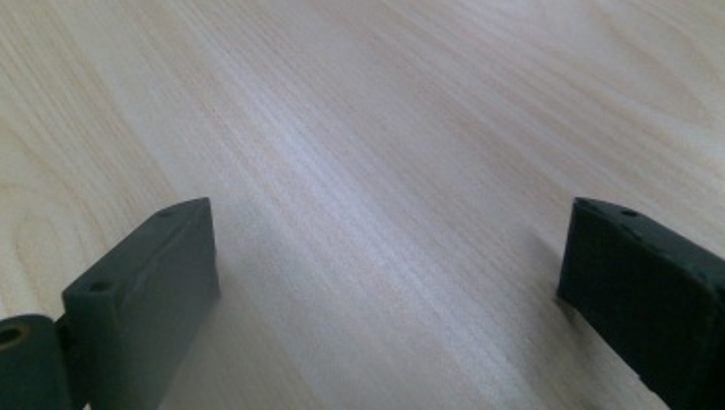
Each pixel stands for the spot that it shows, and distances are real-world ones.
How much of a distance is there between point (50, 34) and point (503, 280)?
163 millimetres

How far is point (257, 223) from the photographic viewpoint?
0.109 meters

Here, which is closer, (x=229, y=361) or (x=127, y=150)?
(x=229, y=361)

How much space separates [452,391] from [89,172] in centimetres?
10.8

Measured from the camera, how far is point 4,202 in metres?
0.111

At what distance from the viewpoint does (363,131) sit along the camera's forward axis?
0.123 metres

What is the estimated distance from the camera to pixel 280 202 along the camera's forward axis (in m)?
0.112

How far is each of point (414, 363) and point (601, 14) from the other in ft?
0.438

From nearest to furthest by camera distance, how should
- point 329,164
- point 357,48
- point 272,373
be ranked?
point 272,373
point 329,164
point 357,48

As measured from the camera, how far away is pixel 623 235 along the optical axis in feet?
0.244

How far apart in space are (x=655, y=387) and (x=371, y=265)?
0.058 meters

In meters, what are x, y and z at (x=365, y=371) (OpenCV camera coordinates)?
(0.001, 0.036, 0.093)

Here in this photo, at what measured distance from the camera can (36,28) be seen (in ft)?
0.463

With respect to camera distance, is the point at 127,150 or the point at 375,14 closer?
the point at 127,150

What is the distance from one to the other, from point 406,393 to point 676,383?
0.048 metres

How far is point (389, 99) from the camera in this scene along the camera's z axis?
128 mm

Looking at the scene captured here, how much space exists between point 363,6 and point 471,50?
41mm

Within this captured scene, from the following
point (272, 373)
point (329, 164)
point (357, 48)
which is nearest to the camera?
point (272, 373)

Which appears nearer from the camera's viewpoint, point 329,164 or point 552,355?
point 552,355

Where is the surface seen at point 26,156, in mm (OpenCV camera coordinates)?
(-95, -14, 117)

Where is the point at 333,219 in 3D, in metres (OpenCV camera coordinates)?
(-0.007, 0.004, 0.110)

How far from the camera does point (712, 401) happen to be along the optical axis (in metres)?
0.063

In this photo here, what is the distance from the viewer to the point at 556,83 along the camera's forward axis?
5.21 inches
